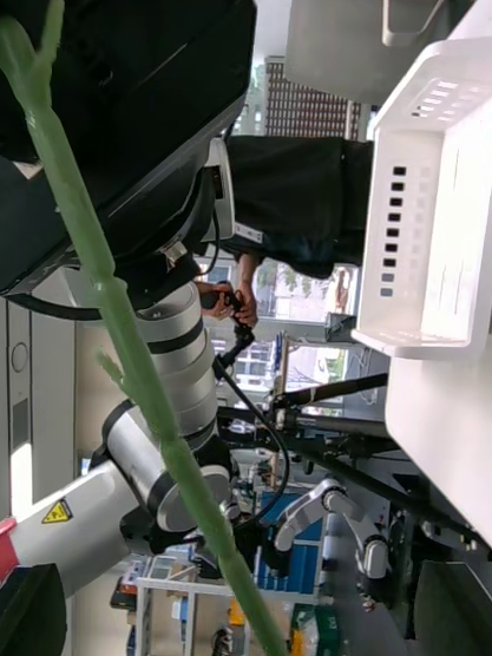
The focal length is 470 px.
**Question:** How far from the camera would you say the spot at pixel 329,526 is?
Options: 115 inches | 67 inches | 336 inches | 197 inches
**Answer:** 197 inches

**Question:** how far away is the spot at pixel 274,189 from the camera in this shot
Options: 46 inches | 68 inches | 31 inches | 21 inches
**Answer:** 46 inches

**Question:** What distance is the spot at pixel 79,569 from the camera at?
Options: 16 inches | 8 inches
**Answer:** 16 inches

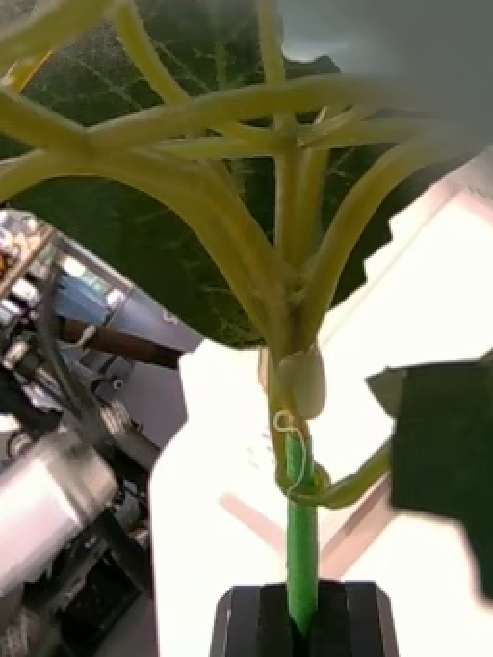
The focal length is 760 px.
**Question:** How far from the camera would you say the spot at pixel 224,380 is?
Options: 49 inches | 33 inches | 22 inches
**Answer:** 33 inches

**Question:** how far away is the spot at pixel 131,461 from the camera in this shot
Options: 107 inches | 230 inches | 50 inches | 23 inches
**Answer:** 50 inches

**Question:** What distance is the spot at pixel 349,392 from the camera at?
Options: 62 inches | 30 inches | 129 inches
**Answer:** 30 inches

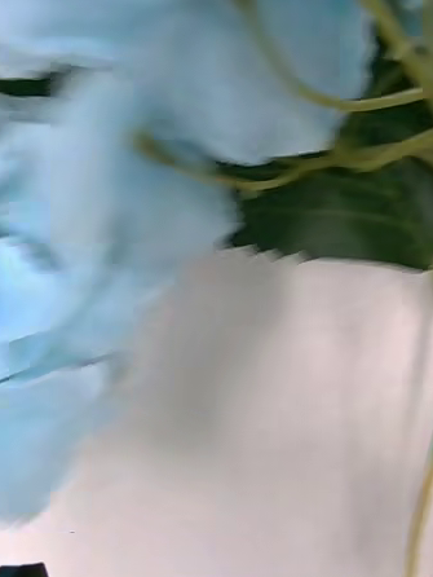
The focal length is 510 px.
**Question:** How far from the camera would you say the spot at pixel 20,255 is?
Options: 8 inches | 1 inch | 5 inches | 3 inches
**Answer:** 5 inches

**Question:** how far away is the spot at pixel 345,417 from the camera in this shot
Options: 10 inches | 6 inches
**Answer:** 6 inches

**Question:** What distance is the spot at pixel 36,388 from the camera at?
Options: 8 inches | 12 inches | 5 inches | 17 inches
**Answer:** 5 inches

